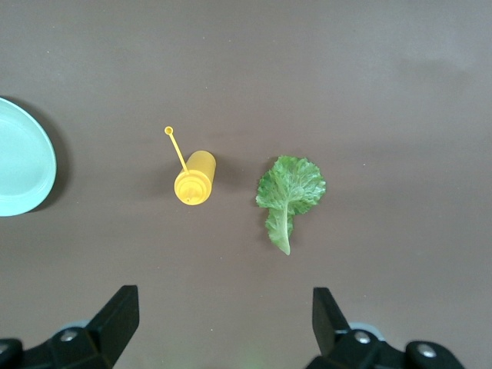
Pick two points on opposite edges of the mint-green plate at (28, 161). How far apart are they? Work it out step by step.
Physical span ≈ 16.0 cm
Edge pixels: (28, 114), (28, 211)
Span in pixels = 211 - 114 = 97 px
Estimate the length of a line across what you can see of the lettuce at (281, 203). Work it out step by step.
Physical span ≈ 14.1 cm
Edge pixels: (267, 229), (307, 160)
Span in pixels = √((307 - 267)² + (229 - 160)²) = 80 px
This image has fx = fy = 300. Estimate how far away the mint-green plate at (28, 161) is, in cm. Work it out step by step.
Distance from the camera = focal length · physical span / span in pixels = 300 · 16.0 / 97 = 49.5 cm
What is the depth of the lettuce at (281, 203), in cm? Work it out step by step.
Distance from the camera = focal length · physical span / span in pixels = 300 · 14.1 / 80 = 52.9 cm
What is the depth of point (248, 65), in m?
0.472
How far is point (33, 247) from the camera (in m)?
0.540
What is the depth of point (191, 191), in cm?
36.8
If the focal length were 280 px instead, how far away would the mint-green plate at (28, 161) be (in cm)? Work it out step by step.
Distance from the camera = focal length · physical span / span in pixels = 280 · 16.0 / 97 = 46.2 cm
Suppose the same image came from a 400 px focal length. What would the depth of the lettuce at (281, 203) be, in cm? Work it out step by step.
Distance from the camera = focal length · physical span / span in pixels = 400 · 14.1 / 80 = 70.5 cm
